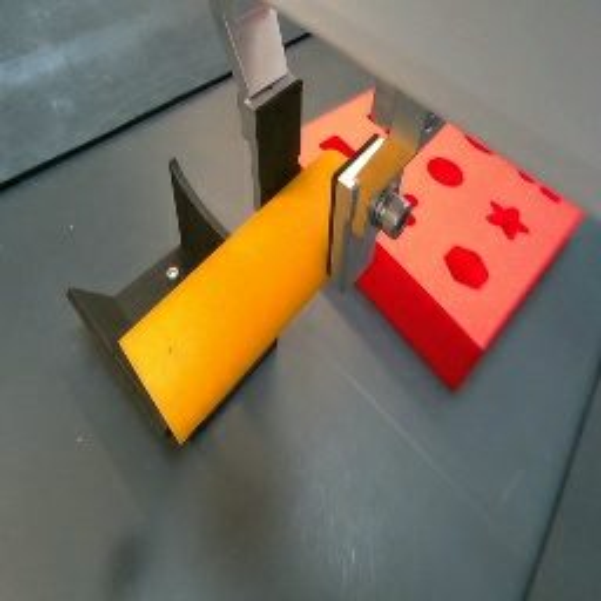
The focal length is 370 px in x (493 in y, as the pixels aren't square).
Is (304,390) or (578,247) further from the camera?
(578,247)

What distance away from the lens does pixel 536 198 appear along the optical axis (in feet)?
1.14

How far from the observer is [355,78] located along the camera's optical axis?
53.6 centimetres

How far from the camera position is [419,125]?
0.09 meters

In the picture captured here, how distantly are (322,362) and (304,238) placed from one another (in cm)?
17.8

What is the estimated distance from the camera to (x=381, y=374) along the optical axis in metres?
0.30

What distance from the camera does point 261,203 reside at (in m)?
0.15

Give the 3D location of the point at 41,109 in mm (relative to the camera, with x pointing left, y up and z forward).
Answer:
(264, 150, 379)

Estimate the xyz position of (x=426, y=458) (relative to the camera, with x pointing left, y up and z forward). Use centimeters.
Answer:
(-9.7, -8.7, 26.7)

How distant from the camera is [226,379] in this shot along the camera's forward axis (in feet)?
0.40

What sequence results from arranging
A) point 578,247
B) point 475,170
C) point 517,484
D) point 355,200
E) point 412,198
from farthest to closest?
point 578,247 > point 475,170 > point 412,198 > point 517,484 > point 355,200

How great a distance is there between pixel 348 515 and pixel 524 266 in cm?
20.9

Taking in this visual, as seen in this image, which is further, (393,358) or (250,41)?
(393,358)

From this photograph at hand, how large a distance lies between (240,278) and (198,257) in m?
0.21

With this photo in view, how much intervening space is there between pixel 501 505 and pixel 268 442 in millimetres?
167

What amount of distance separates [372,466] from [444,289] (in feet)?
0.37

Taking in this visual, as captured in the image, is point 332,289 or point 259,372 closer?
point 259,372

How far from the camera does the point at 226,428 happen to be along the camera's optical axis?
10.47 inches

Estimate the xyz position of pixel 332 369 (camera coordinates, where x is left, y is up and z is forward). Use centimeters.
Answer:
(-3.1, -4.2, 29.7)

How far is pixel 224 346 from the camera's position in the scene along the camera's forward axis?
119 millimetres

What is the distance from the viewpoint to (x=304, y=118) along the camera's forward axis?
18.60 inches

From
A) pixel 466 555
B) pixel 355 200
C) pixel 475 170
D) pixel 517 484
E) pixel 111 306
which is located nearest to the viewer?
pixel 355 200

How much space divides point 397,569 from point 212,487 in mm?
126
